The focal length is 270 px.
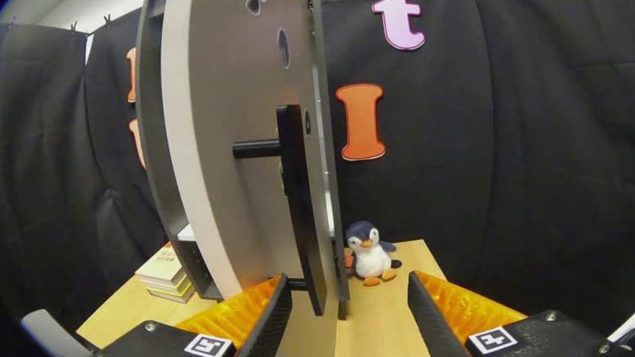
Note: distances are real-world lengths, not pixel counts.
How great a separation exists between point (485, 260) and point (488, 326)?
3.978 ft

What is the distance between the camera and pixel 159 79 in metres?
0.475

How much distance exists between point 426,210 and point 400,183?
0.171 metres

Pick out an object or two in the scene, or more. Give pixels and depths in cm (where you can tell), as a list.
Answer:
- dark bar handle [297, 205]
- penguin plush toy [369, 255]: 74.5 cm
- wooden table [382, 345]: 47.8 cm

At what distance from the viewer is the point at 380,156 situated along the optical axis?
3.185ft

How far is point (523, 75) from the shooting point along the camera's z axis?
0.678 m

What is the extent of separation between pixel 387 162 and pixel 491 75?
58.4 centimetres

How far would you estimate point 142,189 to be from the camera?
3.397ft

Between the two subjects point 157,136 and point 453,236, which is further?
point 453,236

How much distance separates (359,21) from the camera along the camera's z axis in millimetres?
834

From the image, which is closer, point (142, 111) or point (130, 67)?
point (142, 111)

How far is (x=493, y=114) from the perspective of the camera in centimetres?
85.9

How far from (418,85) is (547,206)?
708 mm

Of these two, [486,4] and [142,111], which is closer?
[142,111]

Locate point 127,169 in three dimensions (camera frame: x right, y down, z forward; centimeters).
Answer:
(-87.7, -3.1, 101.0)

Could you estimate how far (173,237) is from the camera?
1.684 feet

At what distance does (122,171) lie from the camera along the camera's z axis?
1.000 meters

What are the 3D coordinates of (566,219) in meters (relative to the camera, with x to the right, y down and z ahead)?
(0.852, 0.181, 0.626)
